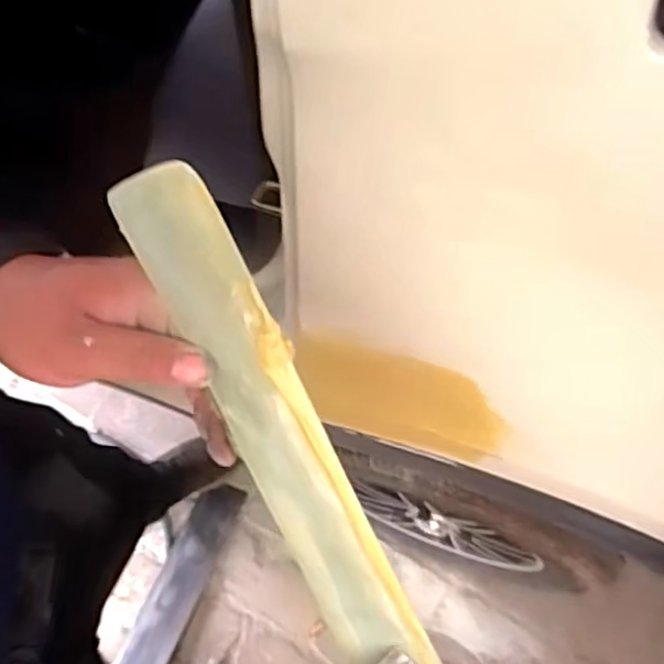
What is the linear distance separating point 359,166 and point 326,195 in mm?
36

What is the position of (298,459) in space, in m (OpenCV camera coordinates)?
(-0.016, 0.063, 0.355)

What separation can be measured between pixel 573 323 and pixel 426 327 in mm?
113

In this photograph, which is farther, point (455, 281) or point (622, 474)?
point (622, 474)

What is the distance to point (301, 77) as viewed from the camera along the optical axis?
1.499ft

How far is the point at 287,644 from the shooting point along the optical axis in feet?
4.314

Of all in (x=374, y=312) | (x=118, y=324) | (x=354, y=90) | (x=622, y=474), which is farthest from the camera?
(x=622, y=474)

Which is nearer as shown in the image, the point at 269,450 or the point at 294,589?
the point at 269,450

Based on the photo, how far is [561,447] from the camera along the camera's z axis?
626 millimetres

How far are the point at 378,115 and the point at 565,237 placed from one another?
0.150m

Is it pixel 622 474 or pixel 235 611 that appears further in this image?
pixel 235 611

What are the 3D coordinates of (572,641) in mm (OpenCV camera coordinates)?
(429, 553, 1261)

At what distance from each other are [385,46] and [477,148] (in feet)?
0.281

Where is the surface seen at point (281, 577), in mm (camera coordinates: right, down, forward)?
(-97, 470, 1373)

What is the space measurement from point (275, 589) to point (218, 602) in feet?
0.363

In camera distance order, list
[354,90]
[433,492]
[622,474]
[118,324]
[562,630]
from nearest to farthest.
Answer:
[118,324]
[354,90]
[622,474]
[433,492]
[562,630]

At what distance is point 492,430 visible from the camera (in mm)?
629

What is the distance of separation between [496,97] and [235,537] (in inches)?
45.79

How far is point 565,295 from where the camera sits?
51.2 centimetres

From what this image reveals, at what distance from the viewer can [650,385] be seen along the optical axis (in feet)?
1.820

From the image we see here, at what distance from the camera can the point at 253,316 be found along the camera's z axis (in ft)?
1.083

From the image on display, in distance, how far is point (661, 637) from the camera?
4.115 feet

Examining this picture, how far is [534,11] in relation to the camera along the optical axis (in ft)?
1.269
